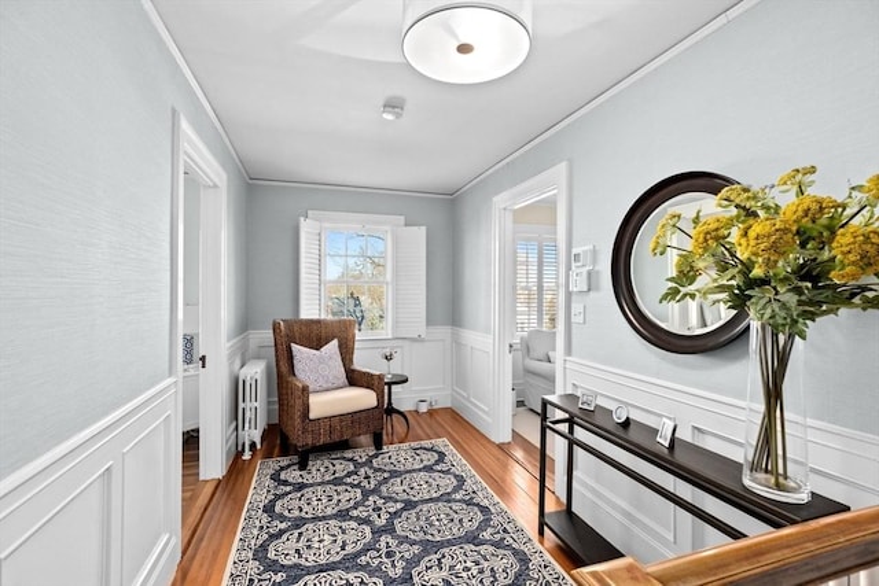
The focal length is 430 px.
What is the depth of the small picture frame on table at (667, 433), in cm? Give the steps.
Edges: (670, 418), (663, 446)
Real size ≈ 12.1 cm
Size in pixels = √((670 - 663)² + (446 - 418)²) = 29 px
Distance from the camera = focal length × real size / size in pixels = 430 × 12.1 / 29 = 179.4 cm
